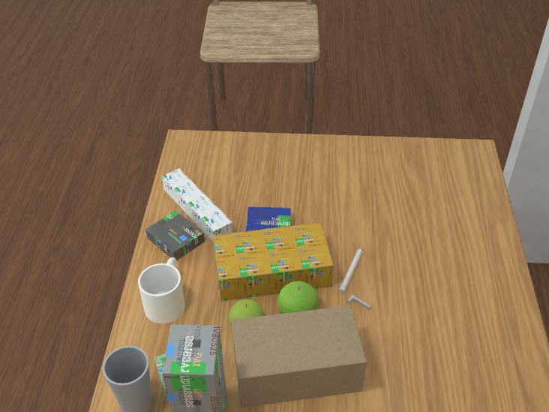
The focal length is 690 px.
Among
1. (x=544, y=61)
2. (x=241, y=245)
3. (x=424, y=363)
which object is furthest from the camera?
(x=544, y=61)

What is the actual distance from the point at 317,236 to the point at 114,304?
1202 mm

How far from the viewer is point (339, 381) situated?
105.7 cm

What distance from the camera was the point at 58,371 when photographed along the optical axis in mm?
2072

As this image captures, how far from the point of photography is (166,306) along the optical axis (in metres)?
1.158

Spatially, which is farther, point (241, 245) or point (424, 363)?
point (241, 245)

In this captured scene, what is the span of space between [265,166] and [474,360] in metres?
0.603

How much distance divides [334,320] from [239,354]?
0.161 metres

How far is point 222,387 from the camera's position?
0.997 meters

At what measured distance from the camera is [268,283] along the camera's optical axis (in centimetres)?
120.6

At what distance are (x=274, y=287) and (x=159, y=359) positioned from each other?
0.790 feet

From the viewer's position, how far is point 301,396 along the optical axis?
1.071 m

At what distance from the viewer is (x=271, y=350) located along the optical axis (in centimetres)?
104.6

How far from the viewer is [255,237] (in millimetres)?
1251

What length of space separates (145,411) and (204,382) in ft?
0.678

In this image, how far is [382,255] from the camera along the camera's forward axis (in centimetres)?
129.7

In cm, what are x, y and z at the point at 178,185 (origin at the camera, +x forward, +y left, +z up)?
(138.6, 19.3, 4.1)

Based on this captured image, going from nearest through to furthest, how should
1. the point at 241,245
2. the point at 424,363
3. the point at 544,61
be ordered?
the point at 424,363, the point at 241,245, the point at 544,61

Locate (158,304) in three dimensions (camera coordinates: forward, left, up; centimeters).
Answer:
(114.9, 19.4, -16.5)

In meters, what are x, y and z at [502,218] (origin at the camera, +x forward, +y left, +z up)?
(1.366, -0.454, -0.024)

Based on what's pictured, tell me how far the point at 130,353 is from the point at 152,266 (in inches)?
7.59

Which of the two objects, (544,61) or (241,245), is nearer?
(241,245)
